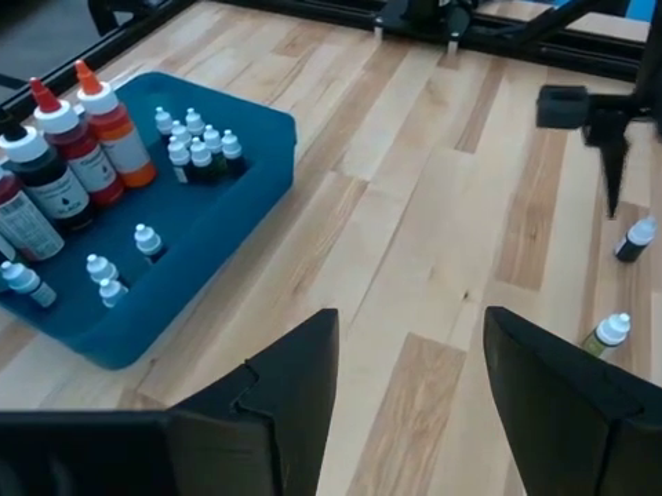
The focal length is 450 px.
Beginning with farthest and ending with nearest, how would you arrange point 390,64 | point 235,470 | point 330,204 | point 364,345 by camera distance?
point 390,64
point 330,204
point 364,345
point 235,470

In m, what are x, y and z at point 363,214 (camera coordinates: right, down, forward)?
(0.031, -0.032, 0.423)

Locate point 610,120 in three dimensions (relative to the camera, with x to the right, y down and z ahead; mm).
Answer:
(195, -89, 293)

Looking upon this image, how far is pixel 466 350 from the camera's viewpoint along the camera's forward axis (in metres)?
0.329

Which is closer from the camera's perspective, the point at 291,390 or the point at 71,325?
the point at 291,390

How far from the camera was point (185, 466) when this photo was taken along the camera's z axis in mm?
40

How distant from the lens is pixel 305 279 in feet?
1.249

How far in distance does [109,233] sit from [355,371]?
0.853 ft

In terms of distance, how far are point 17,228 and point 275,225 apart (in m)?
0.200

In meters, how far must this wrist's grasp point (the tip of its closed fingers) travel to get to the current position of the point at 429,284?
0.268

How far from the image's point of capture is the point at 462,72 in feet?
1.871

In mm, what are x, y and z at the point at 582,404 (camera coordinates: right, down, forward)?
(36, 22, 60)

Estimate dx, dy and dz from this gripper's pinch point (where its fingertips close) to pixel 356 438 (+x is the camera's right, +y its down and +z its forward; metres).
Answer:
(-0.003, 0.108, 0.188)

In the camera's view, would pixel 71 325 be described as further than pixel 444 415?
Yes

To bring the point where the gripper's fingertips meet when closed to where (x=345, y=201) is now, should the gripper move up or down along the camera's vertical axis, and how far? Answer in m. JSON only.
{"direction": "up", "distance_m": 0.065}

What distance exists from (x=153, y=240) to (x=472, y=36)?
0.493m

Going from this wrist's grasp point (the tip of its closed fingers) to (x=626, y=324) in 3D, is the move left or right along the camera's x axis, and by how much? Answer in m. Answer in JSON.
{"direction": "right", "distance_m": 0.183}

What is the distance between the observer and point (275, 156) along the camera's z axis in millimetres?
404

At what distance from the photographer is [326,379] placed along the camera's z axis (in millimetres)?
91

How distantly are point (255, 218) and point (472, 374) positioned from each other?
229 millimetres

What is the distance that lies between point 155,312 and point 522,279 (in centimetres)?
29.2

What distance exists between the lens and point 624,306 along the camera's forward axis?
1.122 feet

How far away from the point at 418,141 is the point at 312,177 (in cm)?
12.7

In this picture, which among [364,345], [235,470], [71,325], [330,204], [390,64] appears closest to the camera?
[235,470]

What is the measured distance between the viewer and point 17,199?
0.359 metres

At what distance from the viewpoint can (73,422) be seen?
37 mm

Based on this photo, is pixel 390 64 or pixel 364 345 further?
pixel 390 64
